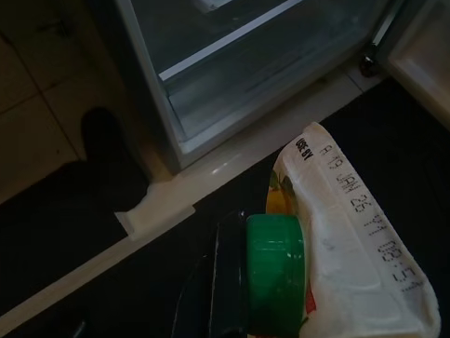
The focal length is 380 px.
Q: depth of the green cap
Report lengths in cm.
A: about 8.4 cm
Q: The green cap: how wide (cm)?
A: about 1.2 cm
